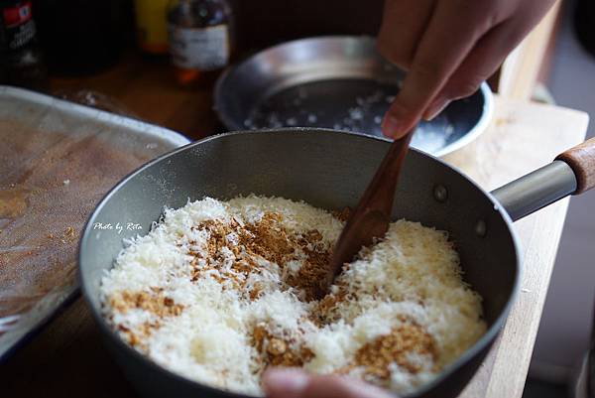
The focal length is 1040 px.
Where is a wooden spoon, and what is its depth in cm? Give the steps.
Location: (370, 211)
Opposite edges: (320, 297), (414, 128)
Span in pixels = sqrt((414 - 320)^2 + (297 - 128)^2) = 193 px
True span ≈ 11.7 cm
Depth = focal length * true span / span in pixels = 1040 * 11.7 / 193 = 63.0 cm
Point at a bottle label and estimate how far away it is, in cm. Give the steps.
Location: (199, 47)
Opposite edges: (170, 46), (228, 48)
Span in pixels = sqrt((228 - 170)^2 + (48 - 46)^2) = 58 px
True span ≈ 4.9 cm
Depth = focal length * true span / span in pixels = 1040 * 4.9 / 58 = 87.9 cm
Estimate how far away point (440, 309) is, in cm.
59.2
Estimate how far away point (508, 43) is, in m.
0.571
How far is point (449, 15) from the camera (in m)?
0.545
